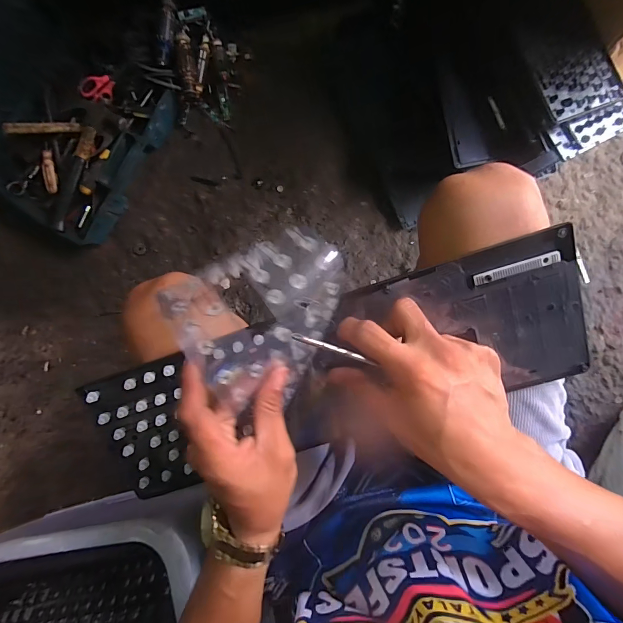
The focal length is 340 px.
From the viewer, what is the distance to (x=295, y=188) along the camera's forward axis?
2.556ft

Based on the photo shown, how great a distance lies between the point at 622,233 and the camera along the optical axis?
2.319ft

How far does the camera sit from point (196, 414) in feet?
0.694

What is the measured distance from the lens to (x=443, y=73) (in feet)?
2.010

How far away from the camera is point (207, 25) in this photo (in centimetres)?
69.0

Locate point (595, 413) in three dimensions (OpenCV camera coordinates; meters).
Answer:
(0.541, 0.195, 0.675)

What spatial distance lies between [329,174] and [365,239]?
16.5 cm

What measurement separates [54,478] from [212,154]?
85.1cm

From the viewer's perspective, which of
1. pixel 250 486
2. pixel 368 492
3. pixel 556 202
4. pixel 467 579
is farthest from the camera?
pixel 556 202

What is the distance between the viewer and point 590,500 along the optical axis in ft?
0.801

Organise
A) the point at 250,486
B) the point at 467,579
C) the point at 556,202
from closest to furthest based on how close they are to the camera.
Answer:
the point at 250,486 → the point at 467,579 → the point at 556,202

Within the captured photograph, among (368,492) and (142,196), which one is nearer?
(368,492)

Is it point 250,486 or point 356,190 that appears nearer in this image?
point 250,486

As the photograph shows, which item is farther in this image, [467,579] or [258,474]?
[467,579]

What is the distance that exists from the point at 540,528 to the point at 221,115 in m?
0.874

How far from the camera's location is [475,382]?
24.0 centimetres

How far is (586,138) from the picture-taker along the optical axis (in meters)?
0.545

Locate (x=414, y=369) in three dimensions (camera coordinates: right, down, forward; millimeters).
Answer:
(69, 39, 233)

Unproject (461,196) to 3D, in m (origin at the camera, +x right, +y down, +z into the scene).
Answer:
(0.124, -0.096, 0.292)

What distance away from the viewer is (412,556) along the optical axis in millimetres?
293

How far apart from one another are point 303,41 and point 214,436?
2.646ft

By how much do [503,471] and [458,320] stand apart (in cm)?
11.5

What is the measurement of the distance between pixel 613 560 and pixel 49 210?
1.024 metres
